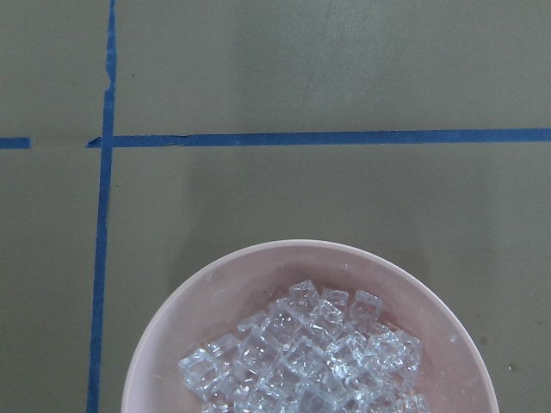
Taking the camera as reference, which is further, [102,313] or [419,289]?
[102,313]

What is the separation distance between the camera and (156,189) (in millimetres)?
336

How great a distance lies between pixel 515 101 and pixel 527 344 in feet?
0.606

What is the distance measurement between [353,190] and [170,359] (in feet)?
0.597

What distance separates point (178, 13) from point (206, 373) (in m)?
0.295

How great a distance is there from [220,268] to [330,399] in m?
0.111

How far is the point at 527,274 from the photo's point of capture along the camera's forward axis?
0.980 feet

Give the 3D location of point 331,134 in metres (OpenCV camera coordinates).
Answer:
(0.045, -0.057, 0.323)

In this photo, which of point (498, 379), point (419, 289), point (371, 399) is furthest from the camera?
point (498, 379)

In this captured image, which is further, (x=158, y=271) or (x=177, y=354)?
(x=158, y=271)

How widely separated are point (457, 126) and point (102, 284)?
1.041 feet

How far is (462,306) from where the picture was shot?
0.301 meters

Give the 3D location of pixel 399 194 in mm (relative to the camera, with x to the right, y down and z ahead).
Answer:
(96, -9, 314)

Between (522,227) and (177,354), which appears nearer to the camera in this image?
(177,354)

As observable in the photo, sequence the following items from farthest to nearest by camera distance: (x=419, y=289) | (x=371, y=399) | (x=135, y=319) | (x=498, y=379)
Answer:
(x=135, y=319), (x=498, y=379), (x=371, y=399), (x=419, y=289)

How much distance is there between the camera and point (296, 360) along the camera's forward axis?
263 millimetres

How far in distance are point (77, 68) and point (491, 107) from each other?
1.148ft

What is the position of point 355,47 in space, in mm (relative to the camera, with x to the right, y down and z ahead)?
(64, -129, 327)

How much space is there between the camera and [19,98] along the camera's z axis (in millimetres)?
358

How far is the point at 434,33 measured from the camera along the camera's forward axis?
32.1 cm

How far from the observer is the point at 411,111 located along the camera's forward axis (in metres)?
0.318

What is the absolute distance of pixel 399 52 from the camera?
0.322 metres

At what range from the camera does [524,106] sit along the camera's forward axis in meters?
0.308
